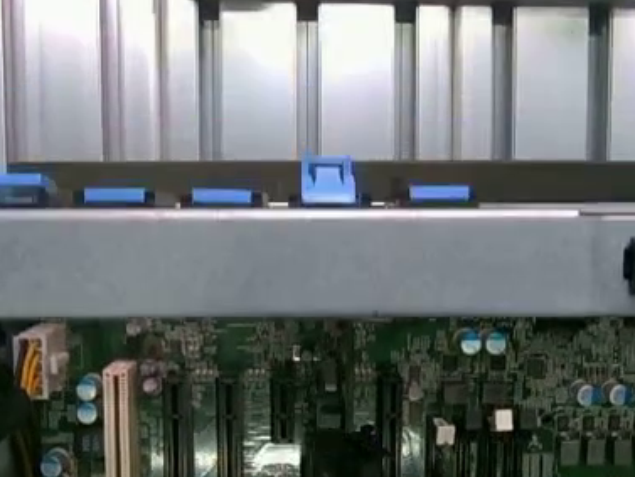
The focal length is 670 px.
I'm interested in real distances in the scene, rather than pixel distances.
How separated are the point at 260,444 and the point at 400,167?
120 millimetres

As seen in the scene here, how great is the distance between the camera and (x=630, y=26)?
0.895 feet

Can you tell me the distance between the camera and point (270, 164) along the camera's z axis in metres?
0.26

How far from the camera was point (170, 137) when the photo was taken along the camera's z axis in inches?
10.55

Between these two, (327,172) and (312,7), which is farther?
(312,7)

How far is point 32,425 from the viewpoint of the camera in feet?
0.82

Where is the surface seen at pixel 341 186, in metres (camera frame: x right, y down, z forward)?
(0.005, -0.011, 0.135)

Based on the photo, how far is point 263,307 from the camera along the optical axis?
0.10 metres

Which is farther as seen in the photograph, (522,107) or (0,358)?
(522,107)

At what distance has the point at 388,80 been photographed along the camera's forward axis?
271 mm

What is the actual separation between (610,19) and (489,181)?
0.09 metres

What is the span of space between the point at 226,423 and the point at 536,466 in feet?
0.40

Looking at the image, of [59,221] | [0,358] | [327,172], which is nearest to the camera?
[59,221]

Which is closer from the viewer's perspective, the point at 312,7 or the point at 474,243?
the point at 474,243

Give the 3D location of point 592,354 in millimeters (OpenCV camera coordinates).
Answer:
(107, 45, 258)

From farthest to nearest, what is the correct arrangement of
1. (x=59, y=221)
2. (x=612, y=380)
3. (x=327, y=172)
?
(x=612, y=380)
(x=327, y=172)
(x=59, y=221)

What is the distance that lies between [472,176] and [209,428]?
0.14 meters

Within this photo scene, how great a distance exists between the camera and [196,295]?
10.3 cm

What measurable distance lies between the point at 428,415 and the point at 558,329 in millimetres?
60

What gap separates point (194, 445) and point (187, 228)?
0.18 m

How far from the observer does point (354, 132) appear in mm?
271

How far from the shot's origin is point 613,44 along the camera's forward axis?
0.27m

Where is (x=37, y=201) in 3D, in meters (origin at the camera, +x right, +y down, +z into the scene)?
(-0.053, -0.007, 0.126)
